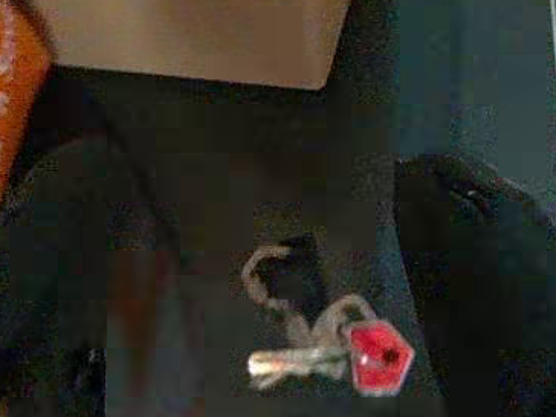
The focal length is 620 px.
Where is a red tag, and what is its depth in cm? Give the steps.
Pixel: (382, 356)
Endpoints: (379, 320), (385, 396)
Span in the image = √((385 − 379)² + (396 − 320)²) = 76 px
Physical span ≈ 2.4 cm
Depth = focal length × physical span / span in the image = 620 × 2.4 / 76 = 19.6 cm
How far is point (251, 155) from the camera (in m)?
0.272
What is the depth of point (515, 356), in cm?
6.4
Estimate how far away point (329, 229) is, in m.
0.246
